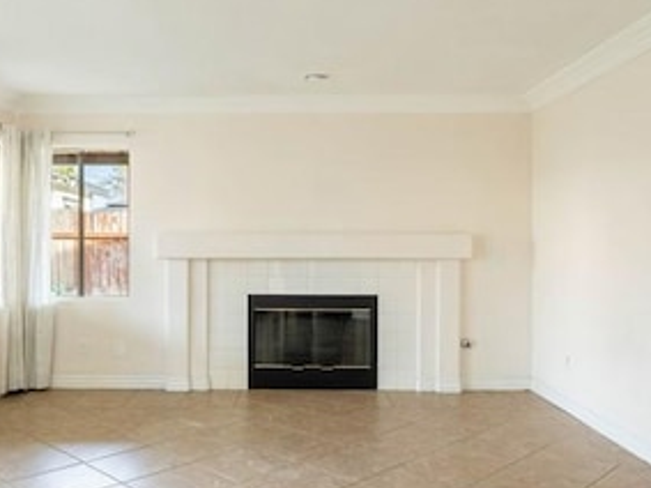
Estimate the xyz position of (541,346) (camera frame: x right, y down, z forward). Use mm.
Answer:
(1808, 848, 4698)

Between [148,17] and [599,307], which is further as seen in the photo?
[599,307]

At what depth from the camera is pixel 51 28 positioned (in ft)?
10.9

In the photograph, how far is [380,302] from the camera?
16.2 feet

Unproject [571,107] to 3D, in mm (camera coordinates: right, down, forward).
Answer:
(1817, -1005, 4127)

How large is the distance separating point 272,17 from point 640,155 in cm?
225

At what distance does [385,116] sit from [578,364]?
2509 millimetres

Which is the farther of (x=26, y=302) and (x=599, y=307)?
(x=26, y=302)

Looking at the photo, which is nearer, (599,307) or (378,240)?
(599,307)

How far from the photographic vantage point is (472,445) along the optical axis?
11.8 ft

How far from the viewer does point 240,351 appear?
5001 mm

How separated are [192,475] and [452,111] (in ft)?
11.4

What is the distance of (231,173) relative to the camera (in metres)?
4.96

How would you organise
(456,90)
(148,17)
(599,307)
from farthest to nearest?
1. (456,90)
2. (599,307)
3. (148,17)

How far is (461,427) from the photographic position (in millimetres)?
3937

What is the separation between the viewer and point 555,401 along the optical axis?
4.44 m

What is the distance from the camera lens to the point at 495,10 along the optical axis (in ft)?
9.73

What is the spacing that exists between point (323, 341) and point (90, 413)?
1901mm

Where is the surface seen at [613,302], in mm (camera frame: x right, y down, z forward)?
(1850, 374, 3605)

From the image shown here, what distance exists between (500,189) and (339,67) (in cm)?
184

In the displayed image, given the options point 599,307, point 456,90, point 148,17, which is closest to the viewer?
point 148,17

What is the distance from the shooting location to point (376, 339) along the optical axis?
494 cm

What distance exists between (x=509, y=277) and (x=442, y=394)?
116 centimetres
